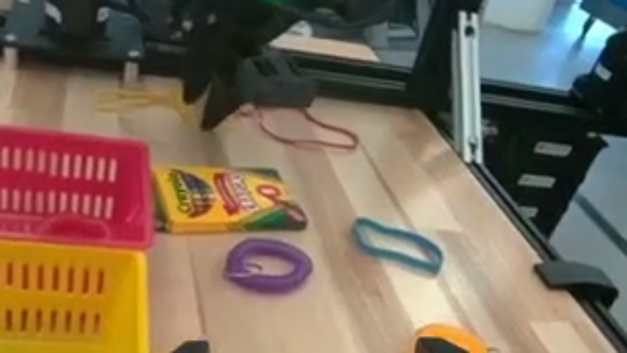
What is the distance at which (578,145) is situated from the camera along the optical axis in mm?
801

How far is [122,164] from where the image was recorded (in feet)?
1.334

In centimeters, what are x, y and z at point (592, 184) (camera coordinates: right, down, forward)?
(115.1, 4.2, 287.6)

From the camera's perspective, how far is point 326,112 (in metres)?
0.676

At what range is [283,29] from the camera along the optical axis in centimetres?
50.0

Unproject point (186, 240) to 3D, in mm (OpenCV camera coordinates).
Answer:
(-83, 42, 430)

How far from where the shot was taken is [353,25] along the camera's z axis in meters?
0.463

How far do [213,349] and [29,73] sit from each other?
0.362 meters

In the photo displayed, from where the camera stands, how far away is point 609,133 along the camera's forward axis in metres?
0.811

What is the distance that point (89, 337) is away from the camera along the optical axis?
0.324 m

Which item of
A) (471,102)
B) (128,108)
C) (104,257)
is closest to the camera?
(104,257)

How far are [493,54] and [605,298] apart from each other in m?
3.389

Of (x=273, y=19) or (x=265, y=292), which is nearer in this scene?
(x=265, y=292)

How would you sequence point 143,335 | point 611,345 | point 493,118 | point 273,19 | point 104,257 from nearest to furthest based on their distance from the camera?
point 143,335 → point 104,257 → point 611,345 → point 273,19 → point 493,118

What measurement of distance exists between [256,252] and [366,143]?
231mm

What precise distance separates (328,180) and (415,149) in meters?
0.129

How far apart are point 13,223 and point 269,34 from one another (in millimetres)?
225

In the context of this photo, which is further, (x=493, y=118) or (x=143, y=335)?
(x=493, y=118)

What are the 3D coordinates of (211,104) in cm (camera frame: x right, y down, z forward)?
(-8.3, -5.7, 54.1)

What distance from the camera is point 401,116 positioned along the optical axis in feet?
2.330

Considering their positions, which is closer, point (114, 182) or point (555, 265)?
point (114, 182)

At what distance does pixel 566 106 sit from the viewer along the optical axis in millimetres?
802

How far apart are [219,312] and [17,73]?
0.339 meters
